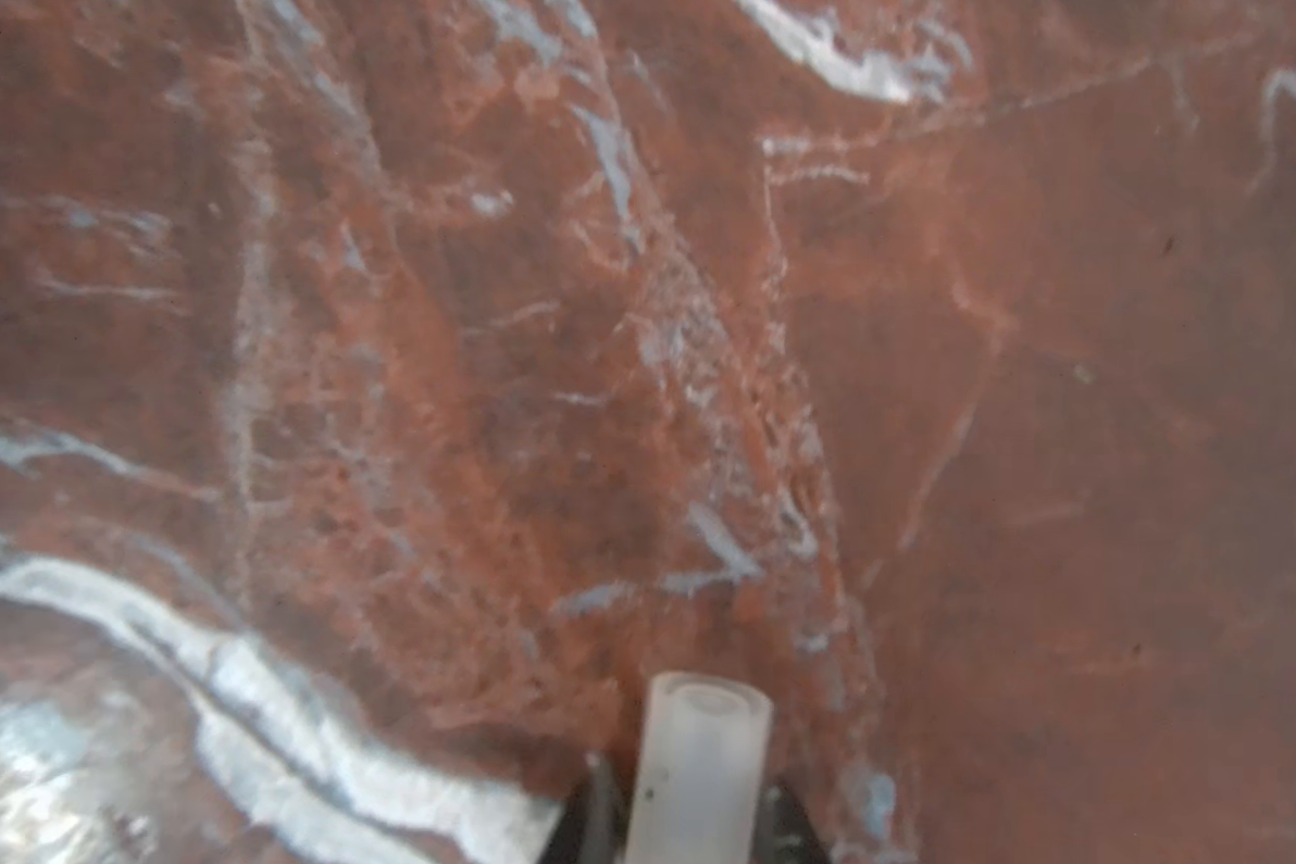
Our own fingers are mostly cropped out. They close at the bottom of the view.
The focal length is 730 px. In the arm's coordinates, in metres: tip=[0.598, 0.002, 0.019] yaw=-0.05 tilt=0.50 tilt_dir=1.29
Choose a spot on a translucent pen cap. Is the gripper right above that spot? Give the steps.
Translucent pen cap: pixel (687, 843)
Spot straight below the gripper: (674, 822)
Error right in the picture ≈ 0.001 m
Error up in the picture ≈ -0.003 m
Picture right, in the arm's axes = (cos(yaw), sin(yaw)) = (cos(-0.05), sin(-0.05)) = (0.999, -0.050)
Picture up, in the arm's axes = (-sin(yaw), cos(yaw)) = (0.050, 0.999)
Move = error right × picture right + error up × picture up = 0.001 × (0.999, -0.050) + (-0.003) × (0.050, 0.999) = (0.001, -0.003) m
Target = tip + move = (0.598, 0.002) + (0.001, -0.003) = (0.599, -0.001) m
Distance to move = √(0.001² + (-0.003)²) = 0.003 m
Lined up (within 0.02 m)? 0.003 < 0.02, so yes
